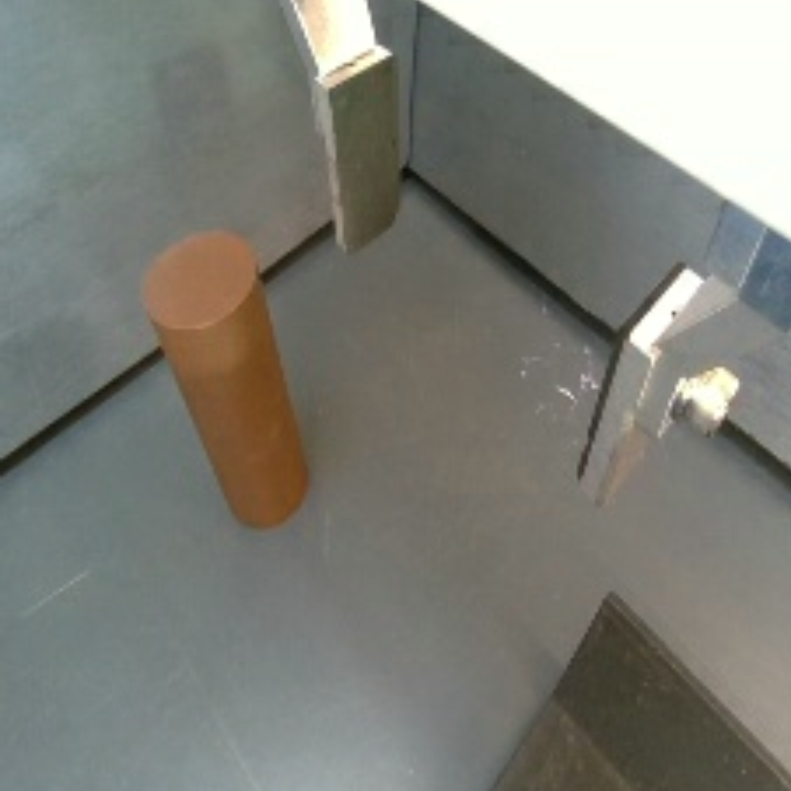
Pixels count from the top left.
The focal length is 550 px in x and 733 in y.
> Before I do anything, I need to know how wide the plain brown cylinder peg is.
1.5 in
